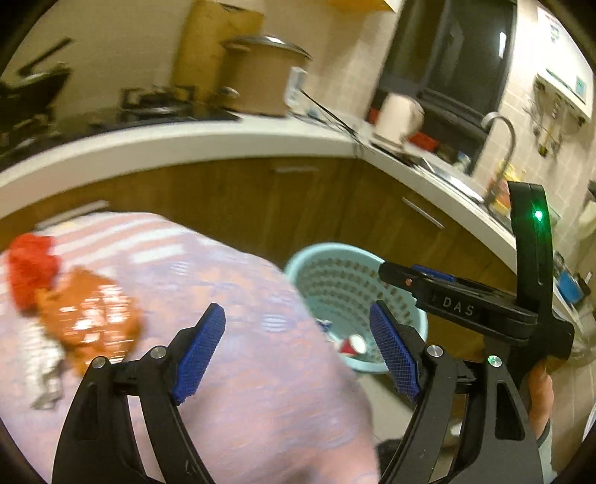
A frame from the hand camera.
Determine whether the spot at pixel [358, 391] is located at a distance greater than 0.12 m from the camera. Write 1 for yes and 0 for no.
1
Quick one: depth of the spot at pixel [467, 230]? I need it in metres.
Maybe 0.488 m.
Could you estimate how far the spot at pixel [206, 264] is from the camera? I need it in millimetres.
Around 264 mm.
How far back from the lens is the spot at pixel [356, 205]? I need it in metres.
0.737 m or so.
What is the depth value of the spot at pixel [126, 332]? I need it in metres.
The camera is 0.143 m from the spot at pixel [126, 332].
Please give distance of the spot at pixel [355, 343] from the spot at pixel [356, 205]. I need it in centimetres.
Around 44.1 cm, point to point.
